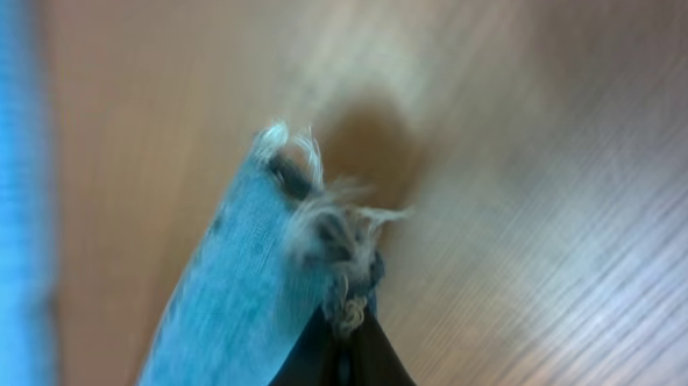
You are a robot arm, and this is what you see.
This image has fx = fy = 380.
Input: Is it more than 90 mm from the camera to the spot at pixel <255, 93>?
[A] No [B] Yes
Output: B
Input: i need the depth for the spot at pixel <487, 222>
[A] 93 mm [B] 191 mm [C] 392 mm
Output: B
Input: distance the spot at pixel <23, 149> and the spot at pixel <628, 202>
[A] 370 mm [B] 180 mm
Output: A
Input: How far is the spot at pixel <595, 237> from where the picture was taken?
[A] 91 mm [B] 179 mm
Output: B
